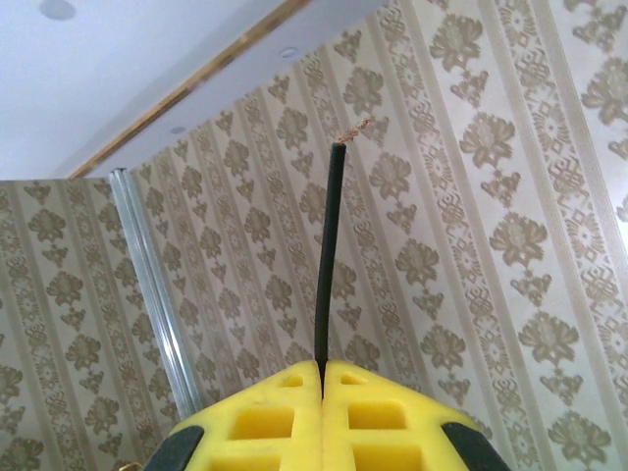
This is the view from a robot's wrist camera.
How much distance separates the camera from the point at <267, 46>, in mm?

2506

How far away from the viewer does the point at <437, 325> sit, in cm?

57.1

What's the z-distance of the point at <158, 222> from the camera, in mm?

895

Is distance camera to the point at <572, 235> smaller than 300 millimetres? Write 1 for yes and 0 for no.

0

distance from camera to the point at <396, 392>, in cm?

7.3

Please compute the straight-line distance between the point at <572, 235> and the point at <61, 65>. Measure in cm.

262.6

